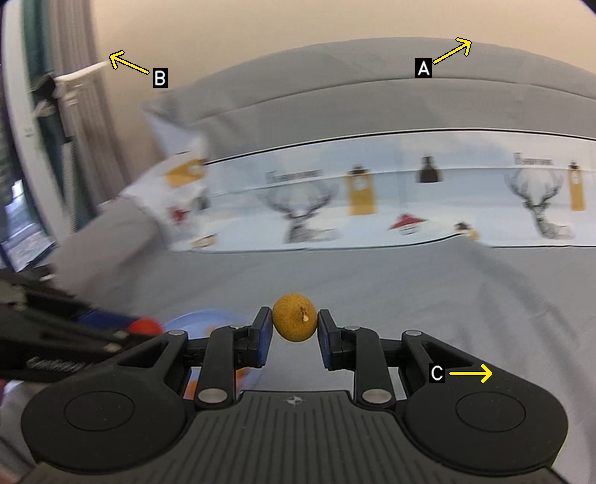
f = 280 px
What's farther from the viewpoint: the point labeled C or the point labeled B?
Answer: point labeled B
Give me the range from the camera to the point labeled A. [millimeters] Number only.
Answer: 419
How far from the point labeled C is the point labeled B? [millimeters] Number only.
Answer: 1322
